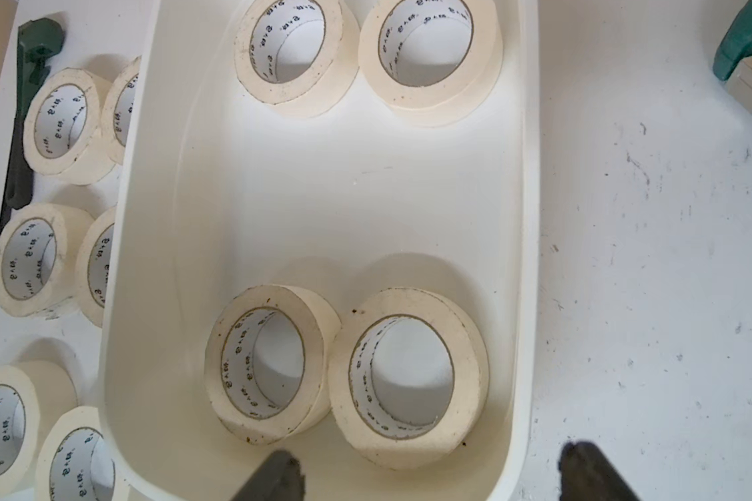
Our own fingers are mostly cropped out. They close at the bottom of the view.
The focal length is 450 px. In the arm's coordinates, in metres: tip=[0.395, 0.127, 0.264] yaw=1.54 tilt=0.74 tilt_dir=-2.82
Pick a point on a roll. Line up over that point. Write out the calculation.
Roll: at (299, 20)
Going straight down, the gripper lands at: (511, 388)
Gap right in the picture ≈ -0.204 m
Gap up in the picture ≈ 0.308 m
Picture right, in the arm's axes = (cos(yaw), sin(yaw)) = (cos(1.54), sin(1.54)) = (0.031, 1.000)
Picture up, in the arm's axes = (-sin(yaw), cos(yaw)) = (-1.000, 0.031)
Move = gap right × picture right + gap up × picture up = -0.204 × (0.031, 1.000) + 0.308 × (-1.000, 0.031) = (-0.314, -0.194) m
Goal = tip + move = (0.395, 0.127) + (-0.314, -0.194) = (0.081, -0.067) m
Distance to move = √((-0.314)² + (-0.194)²) = 0.369 m
Lined up already (within 0.02 m)? 0.369 ≥ 0.02, so no
